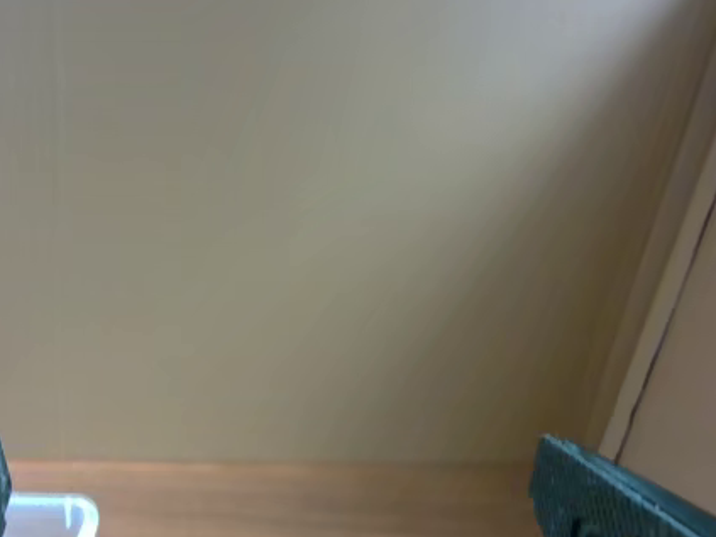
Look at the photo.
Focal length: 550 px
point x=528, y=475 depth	33.2 inches
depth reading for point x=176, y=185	23.8 inches
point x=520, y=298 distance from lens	29.7 inches
